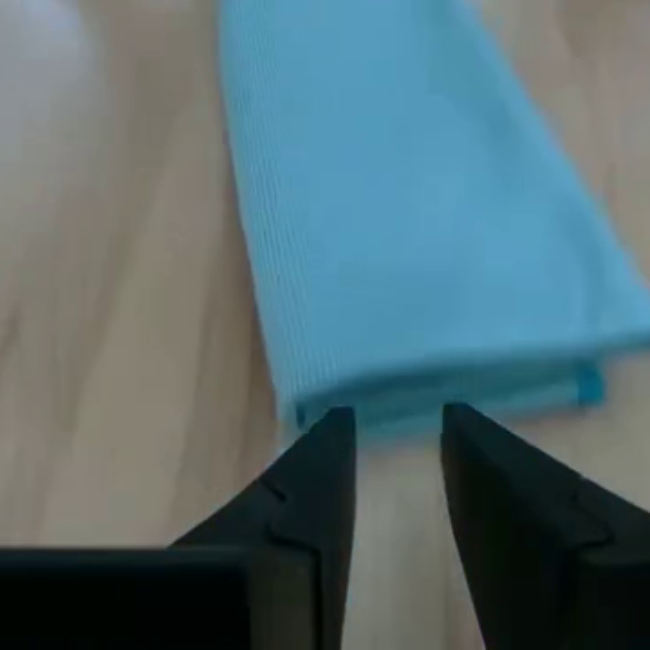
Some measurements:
The light blue towel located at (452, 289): nearer than 3 inches to the end effector's fingertips?
a) Yes b) No
Answer: a) Yes
